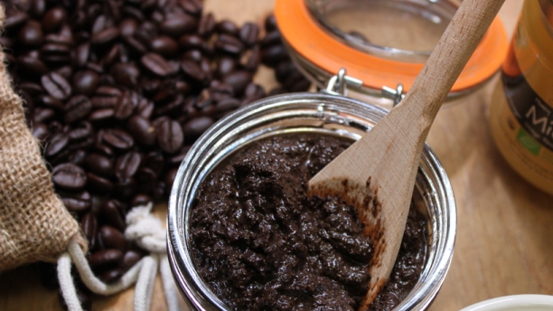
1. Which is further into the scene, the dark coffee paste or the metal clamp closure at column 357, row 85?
the metal clamp closure
